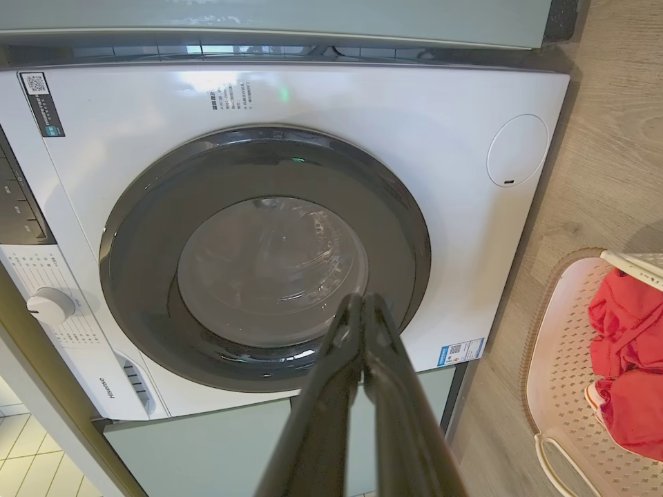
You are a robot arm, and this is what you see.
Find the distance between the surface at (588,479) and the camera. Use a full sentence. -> The camera is separated from the surface at (588,479) by 15.3 in.
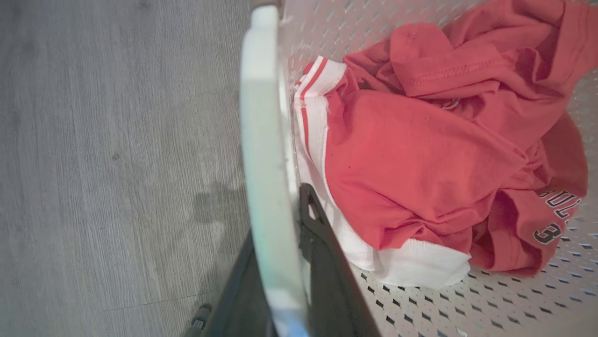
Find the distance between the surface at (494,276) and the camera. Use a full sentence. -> The camera is separated from the surface at (494,276) by 6.8 in.
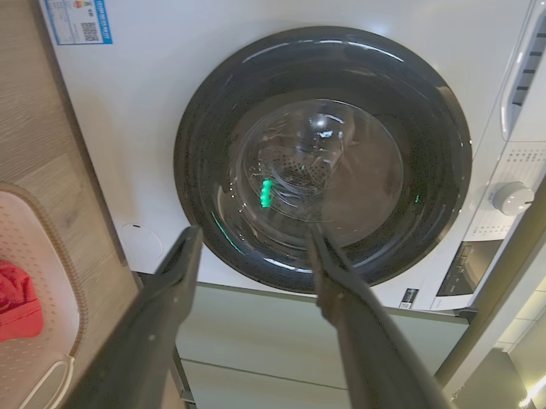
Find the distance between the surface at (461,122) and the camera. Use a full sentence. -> The camera is separated from the surface at (461,122) by 15.4 in.
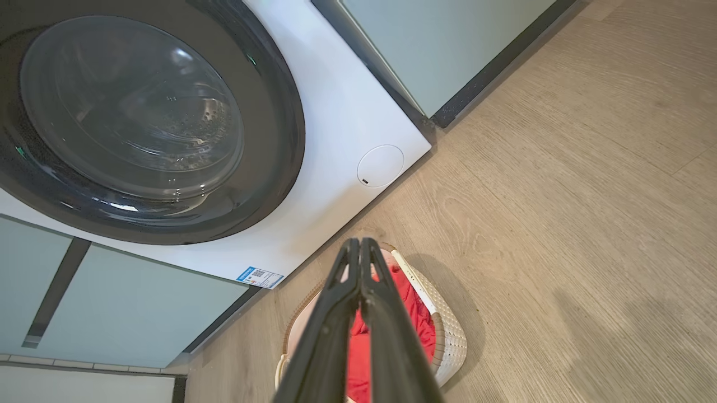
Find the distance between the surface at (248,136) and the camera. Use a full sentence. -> The camera is separated from the surface at (248,136) by 18.6 in.
